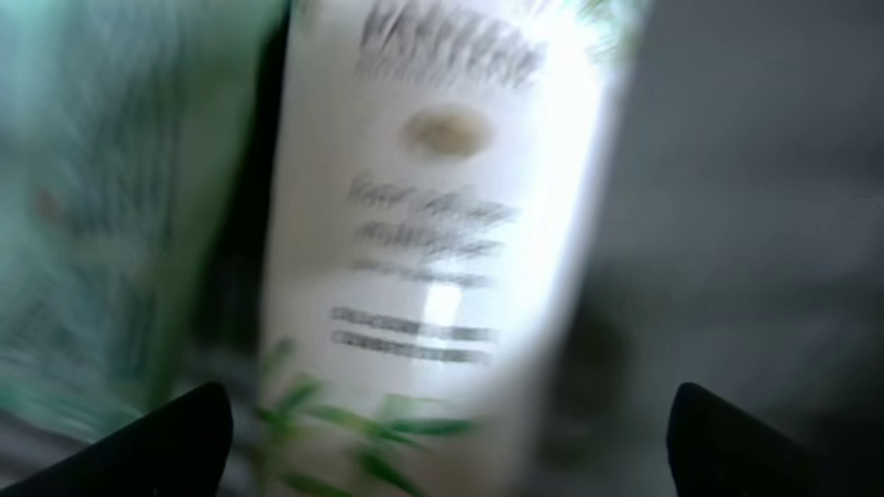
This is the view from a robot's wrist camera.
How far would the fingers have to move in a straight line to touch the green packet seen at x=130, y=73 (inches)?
3.5 in
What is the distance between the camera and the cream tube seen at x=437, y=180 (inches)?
2.6 in
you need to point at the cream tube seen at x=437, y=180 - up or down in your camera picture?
up
